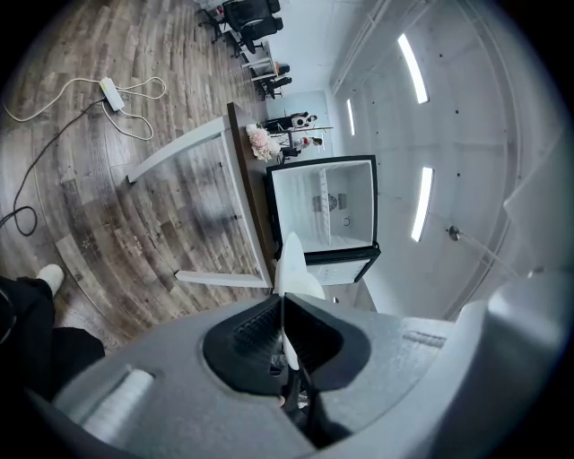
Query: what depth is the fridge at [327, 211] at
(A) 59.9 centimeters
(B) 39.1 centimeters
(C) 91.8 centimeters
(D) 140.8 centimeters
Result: A
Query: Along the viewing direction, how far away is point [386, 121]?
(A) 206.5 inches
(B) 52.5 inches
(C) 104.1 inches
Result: C
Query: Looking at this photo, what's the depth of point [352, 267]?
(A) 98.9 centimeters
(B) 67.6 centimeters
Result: B
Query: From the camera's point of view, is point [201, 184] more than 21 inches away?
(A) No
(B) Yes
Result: B
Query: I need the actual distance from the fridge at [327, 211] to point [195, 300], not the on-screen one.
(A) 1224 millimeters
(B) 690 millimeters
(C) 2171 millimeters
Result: A
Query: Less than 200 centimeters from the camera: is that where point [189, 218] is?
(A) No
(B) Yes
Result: B
